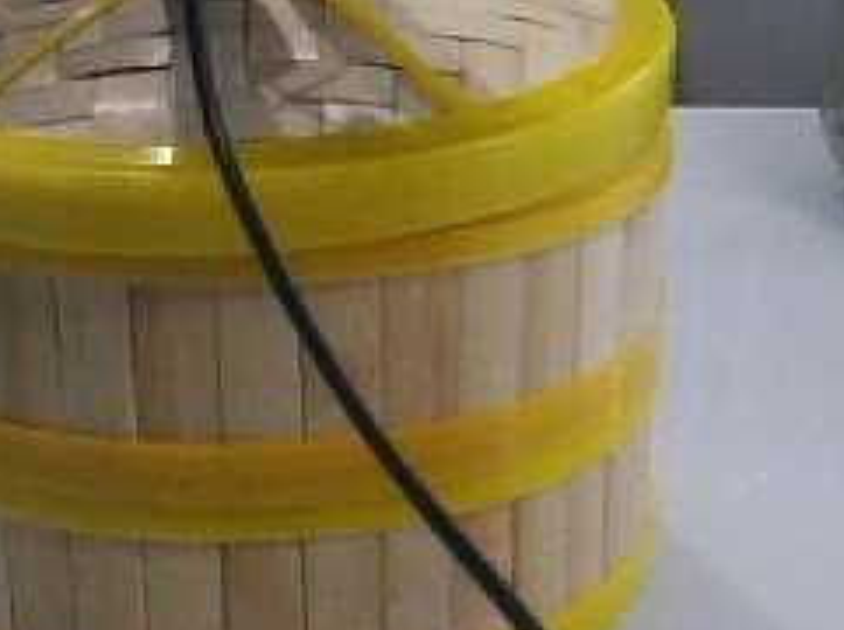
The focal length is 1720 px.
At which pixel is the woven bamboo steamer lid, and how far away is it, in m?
(404, 92), 0.373 m
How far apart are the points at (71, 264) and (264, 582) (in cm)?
8.3
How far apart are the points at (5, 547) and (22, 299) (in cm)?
6.3
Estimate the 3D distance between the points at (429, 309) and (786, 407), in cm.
25.1
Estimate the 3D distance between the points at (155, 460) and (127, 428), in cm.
0.9
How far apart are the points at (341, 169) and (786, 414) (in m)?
0.277
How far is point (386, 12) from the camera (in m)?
0.399
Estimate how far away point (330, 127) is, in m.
0.362
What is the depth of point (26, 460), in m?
0.381
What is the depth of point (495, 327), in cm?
38.0
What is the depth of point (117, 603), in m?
0.389
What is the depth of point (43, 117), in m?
0.368
